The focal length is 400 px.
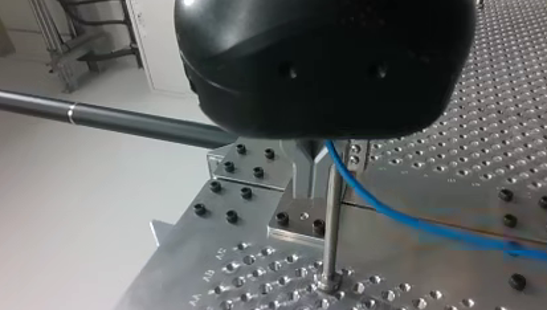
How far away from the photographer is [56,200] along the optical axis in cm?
141.7

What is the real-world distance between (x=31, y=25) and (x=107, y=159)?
1231 millimetres

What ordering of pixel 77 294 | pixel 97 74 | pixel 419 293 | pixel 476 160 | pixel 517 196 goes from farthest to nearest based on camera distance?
pixel 97 74
pixel 77 294
pixel 476 160
pixel 517 196
pixel 419 293

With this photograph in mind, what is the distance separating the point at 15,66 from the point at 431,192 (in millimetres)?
2547

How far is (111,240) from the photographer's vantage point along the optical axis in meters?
1.260

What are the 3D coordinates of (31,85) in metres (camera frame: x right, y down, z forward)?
(-1.239, -0.355, 2.098)

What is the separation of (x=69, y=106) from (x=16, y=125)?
1.543 m

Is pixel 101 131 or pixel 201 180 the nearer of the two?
pixel 201 180

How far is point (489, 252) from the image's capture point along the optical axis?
0.292 m

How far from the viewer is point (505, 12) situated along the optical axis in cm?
69.3

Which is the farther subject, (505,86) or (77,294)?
(77,294)

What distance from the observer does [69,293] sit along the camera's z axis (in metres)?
1.116

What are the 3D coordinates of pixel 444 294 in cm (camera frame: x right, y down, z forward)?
(11.4, 9.3, 26.6)

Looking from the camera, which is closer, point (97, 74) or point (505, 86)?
point (505, 86)

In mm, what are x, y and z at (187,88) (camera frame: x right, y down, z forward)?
(-395, -307, 1866)

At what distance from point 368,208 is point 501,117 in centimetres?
21.4

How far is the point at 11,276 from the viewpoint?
1170mm

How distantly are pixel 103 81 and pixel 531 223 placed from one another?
2101 millimetres

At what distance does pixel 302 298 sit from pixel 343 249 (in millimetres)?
53

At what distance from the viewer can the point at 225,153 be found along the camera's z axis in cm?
43.2

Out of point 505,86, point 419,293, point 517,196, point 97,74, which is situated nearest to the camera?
point 419,293

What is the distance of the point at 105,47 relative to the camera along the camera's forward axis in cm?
213.4

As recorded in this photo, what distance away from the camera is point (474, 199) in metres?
0.337
